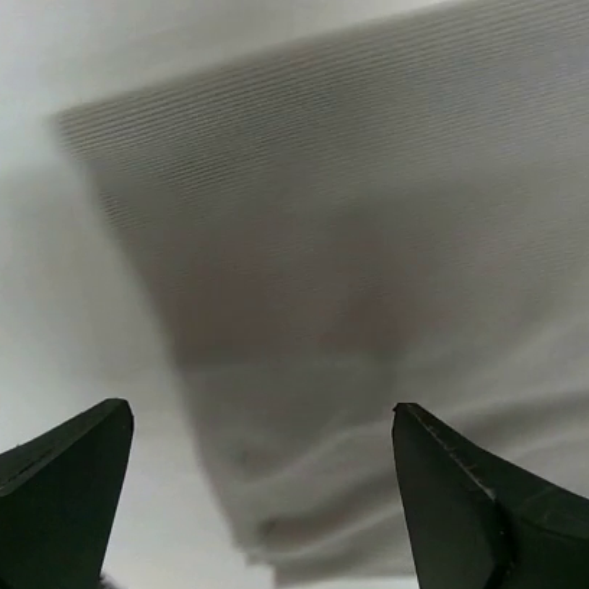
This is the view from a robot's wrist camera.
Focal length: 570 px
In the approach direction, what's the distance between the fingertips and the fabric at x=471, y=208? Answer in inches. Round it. 1 inch
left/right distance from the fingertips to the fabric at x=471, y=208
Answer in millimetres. 50 millimetres right
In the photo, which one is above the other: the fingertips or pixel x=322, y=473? the fingertips
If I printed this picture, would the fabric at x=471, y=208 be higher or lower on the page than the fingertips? higher
